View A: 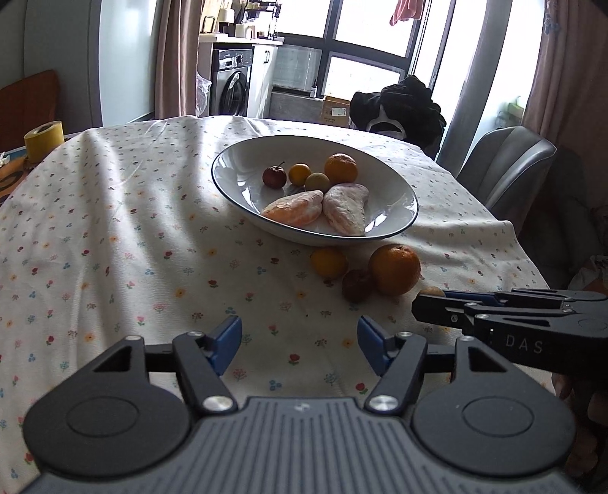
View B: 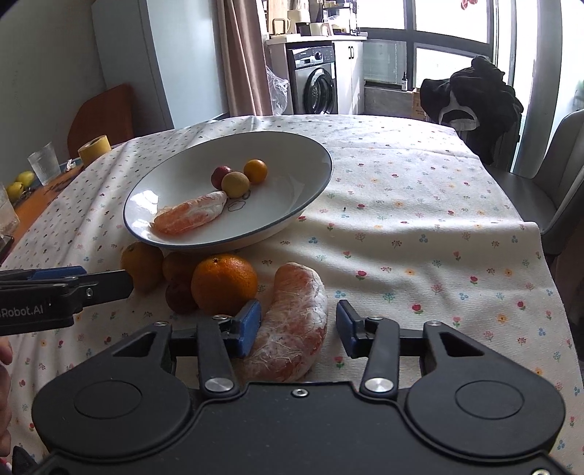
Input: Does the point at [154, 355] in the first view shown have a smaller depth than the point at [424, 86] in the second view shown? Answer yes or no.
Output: Yes
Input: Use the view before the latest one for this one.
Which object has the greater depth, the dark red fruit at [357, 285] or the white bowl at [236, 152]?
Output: The white bowl
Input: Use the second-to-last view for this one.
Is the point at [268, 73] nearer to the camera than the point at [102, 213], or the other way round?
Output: The point at [102, 213]
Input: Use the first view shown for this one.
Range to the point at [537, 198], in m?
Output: 0.977 meters
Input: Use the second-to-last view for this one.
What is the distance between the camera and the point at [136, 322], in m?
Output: 0.153 meters
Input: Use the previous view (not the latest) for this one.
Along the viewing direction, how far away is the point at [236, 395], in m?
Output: 0.139 meters
